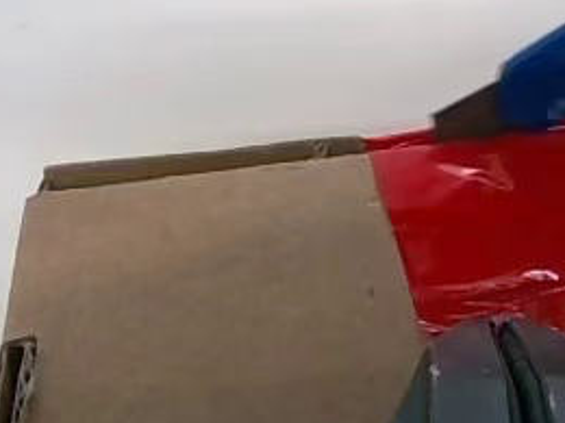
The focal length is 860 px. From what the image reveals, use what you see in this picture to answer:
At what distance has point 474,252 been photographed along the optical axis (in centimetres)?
12.6

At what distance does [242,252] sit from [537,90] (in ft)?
0.163

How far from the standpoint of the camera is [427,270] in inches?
4.85

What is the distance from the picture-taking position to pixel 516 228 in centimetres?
12.8

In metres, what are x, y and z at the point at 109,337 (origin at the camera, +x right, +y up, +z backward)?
(-0.023, -0.017, -0.120)

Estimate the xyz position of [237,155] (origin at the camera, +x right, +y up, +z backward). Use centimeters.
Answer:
(-0.7, 0.9, -14.2)

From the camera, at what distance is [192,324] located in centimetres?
11.9

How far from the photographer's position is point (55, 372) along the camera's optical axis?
11.7cm

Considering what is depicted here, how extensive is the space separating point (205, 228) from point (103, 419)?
0.033 meters

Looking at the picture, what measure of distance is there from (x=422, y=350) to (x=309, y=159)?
0.128 feet

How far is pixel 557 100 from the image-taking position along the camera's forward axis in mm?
127

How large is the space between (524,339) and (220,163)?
2.78 inches

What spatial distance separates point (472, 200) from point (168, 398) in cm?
5.5

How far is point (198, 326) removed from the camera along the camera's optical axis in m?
0.118

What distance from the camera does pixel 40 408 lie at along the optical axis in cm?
11.3

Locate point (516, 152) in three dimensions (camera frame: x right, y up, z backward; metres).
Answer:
(0.036, 0.009, -0.132)

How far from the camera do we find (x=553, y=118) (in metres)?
0.130
